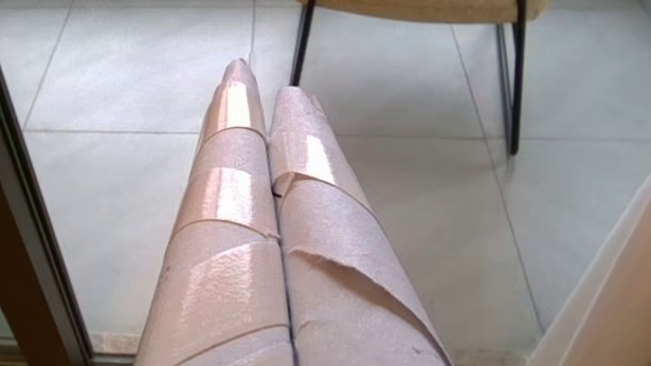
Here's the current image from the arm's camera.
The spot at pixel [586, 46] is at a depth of 215 cm.
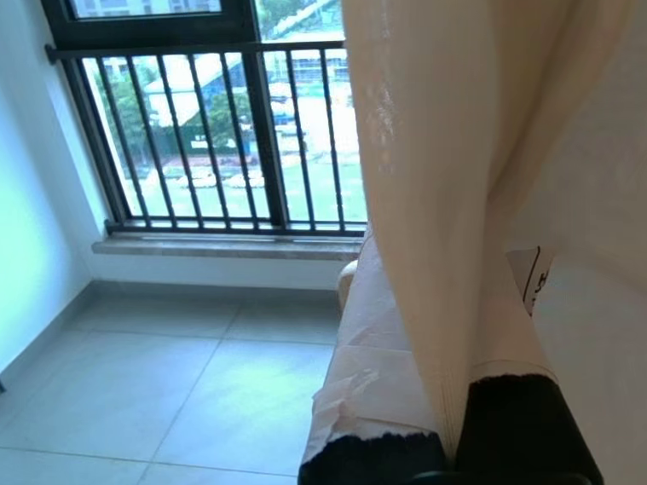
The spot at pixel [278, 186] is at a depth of 236 cm.
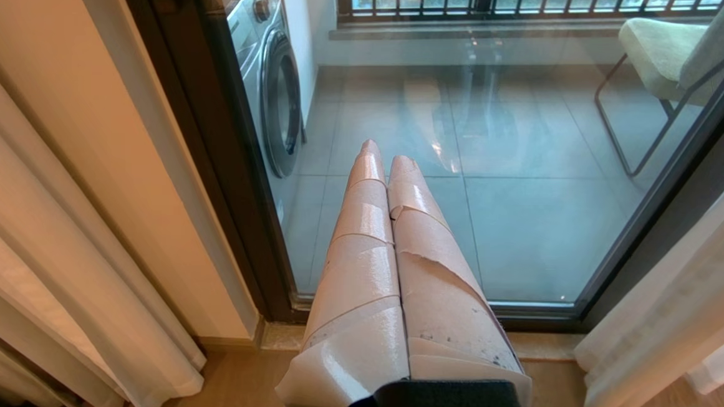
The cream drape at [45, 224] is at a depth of 67 cm.
